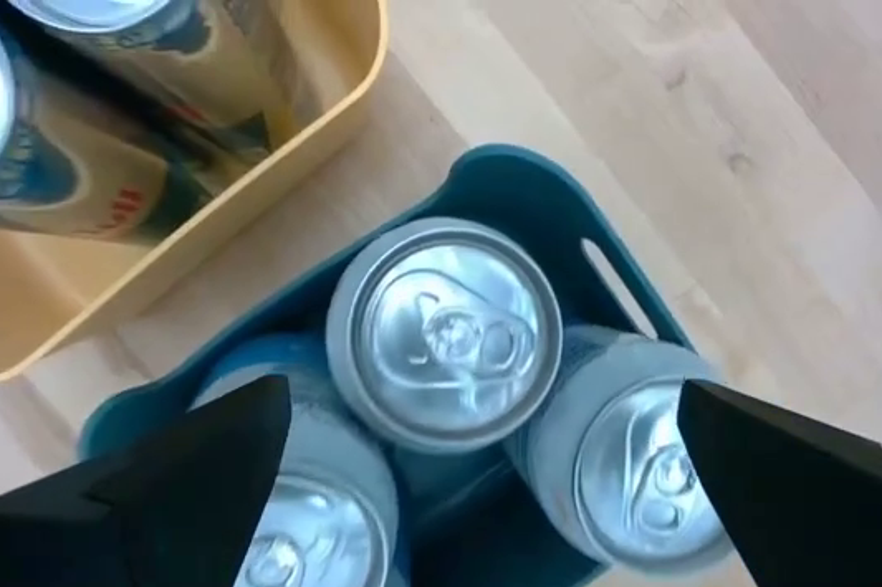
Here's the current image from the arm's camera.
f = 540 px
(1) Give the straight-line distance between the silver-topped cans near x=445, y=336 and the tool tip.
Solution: 2.8 centimetres
